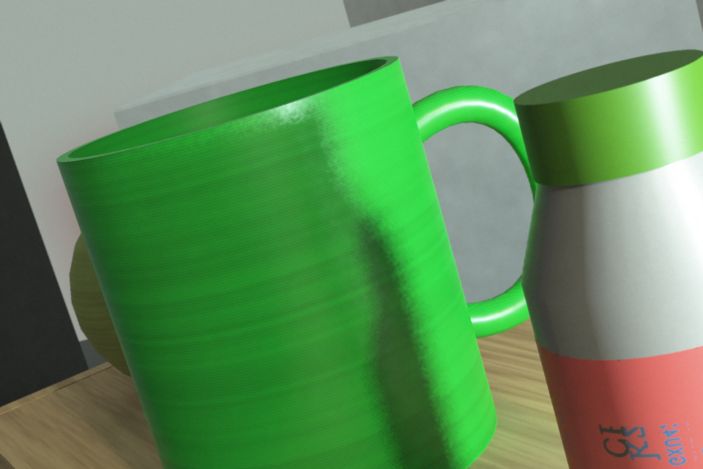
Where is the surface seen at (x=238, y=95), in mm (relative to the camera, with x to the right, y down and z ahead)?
(-33, -41, 332)

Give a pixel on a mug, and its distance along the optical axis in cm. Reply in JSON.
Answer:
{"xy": [296, 274], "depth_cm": 25.4}

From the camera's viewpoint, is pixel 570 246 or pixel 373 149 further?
pixel 373 149

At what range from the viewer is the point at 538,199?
18.0 cm

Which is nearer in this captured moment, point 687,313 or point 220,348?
point 687,313

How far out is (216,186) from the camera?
0.249 metres

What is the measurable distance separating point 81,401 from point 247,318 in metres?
0.194

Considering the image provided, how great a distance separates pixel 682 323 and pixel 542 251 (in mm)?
24

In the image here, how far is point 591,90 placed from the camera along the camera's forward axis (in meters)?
0.168

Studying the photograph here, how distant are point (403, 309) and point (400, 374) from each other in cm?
1.5

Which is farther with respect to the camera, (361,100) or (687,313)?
(361,100)

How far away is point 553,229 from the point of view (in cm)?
17.5

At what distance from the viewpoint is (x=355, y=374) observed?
0.856 ft

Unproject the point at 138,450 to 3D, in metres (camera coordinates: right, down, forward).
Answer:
(-0.068, 0.069, 0.359)

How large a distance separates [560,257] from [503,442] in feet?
0.412

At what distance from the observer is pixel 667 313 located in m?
0.164

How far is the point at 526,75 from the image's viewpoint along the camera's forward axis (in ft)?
5.110

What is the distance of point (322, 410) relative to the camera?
26.1cm
